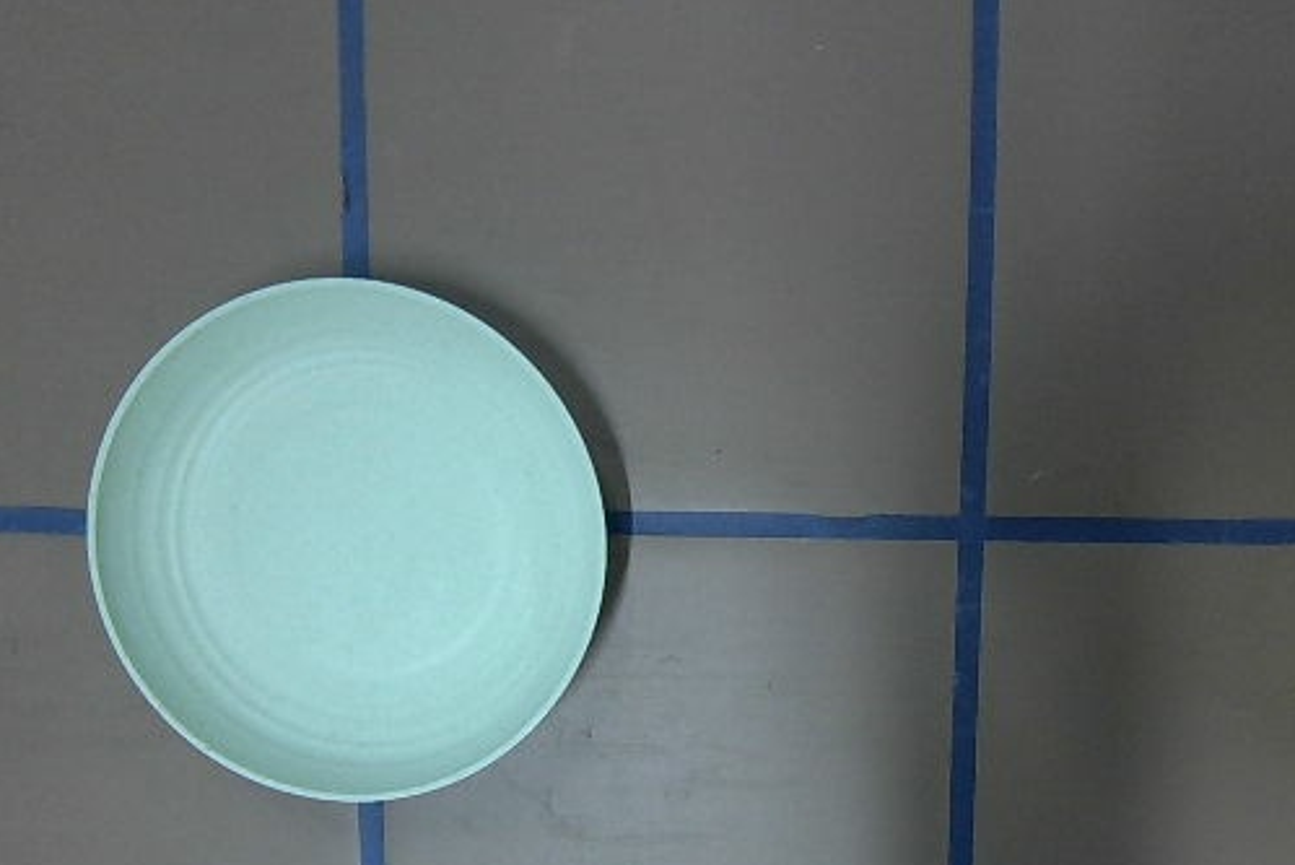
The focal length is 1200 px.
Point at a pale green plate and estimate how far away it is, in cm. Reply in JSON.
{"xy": [349, 526], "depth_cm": 47.7}
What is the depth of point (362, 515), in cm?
47.6
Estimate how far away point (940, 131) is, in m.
0.456
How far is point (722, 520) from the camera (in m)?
0.475
